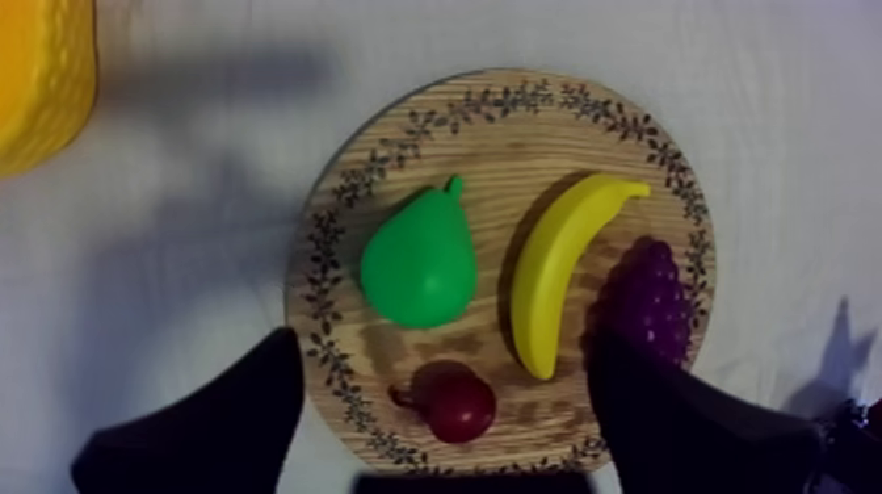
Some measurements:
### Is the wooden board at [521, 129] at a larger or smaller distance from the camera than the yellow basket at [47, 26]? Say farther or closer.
Farther.

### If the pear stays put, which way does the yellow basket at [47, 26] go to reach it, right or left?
Right.

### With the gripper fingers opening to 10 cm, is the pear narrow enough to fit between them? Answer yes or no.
Yes.

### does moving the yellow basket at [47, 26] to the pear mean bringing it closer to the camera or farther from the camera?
Farther.

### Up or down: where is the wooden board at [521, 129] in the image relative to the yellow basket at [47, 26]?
Down.

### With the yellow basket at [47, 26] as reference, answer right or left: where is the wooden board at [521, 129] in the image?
Right.

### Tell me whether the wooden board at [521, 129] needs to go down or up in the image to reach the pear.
Down.

